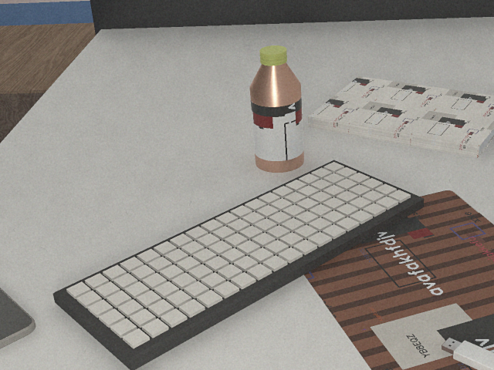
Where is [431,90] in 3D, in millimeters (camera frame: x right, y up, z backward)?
(244, 125, -1090)

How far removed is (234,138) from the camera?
103.8 centimetres

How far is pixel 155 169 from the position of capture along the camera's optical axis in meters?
0.979

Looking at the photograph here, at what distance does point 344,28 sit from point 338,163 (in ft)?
1.747

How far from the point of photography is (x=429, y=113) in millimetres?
1025

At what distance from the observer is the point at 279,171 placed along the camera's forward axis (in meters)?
0.947

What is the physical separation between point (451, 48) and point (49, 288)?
76.8 cm

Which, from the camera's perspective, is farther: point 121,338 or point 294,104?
point 294,104

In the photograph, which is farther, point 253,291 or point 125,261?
point 125,261

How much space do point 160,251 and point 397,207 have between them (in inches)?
9.52

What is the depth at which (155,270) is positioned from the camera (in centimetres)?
76.1

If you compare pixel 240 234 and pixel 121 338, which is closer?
pixel 121 338

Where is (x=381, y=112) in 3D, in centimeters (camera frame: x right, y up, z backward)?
(17.0, 9.2, -104.0)

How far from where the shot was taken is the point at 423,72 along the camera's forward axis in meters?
1.190

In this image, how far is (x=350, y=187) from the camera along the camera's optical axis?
87.0cm

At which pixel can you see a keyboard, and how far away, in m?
[231, 260], 0.762 m

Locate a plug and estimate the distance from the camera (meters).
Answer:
(469, 354), 0.640 meters

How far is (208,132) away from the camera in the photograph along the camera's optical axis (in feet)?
3.480

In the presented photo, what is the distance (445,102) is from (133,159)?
402 mm
